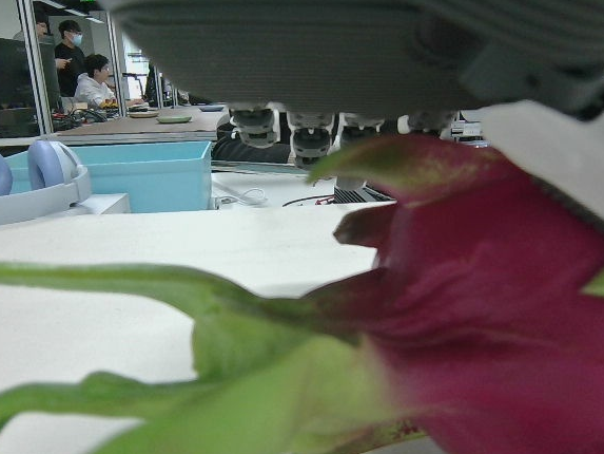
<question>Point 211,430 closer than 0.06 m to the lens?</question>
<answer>No</answer>
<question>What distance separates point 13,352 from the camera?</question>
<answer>Around 0.245 m</answer>
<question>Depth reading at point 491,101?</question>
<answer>Around 0.081 m</answer>
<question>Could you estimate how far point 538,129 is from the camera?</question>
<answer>Around 0.077 m</answer>
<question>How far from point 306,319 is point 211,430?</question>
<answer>Around 0.028 m</answer>
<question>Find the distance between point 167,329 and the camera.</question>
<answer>Around 0.259 m</answer>
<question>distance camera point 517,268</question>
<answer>Around 0.090 m</answer>
